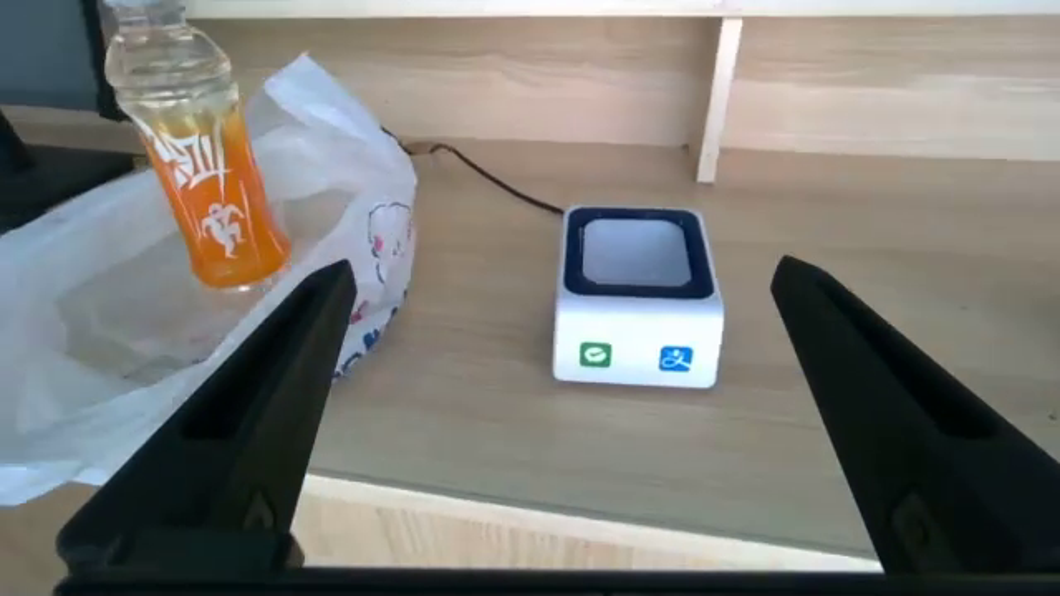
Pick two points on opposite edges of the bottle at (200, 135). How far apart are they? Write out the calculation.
Actual size ≈ 5.3 cm
Endpoints: (150, 158), (242, 117)
Size in the image = √((242 - 150)² + (158 - 117)²) = 101 px
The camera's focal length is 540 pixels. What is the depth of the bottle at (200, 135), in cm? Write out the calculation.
Depth = focal length · actual size / size in the image = 540 · 5.3 / 101 = 28.3 cm
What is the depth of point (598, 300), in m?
0.292
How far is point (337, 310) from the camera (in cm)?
11.1
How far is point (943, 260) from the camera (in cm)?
39.8
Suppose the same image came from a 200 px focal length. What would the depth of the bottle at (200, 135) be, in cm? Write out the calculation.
Depth = focal length · actual size / size in the image = 200 · 5.3 / 101 = 10.5 cm
